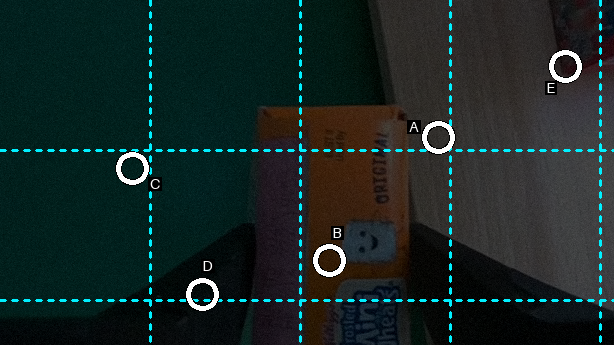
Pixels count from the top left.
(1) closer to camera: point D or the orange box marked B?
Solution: In the depth comparison of point D and the orange box marked B, the closer one is point D.
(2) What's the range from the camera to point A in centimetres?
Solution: Point A appears at a camera distance of 18.0 centimetres.
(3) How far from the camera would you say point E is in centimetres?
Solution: Point E lies at roughly 19.0 centimetres from the camera.
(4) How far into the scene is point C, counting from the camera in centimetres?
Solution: The estimated depth of point C from the camera is 20.4 centimetres.
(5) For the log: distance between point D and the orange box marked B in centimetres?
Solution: The distance separating point D and the orange box marked B is roughly 3.2 centimetres.
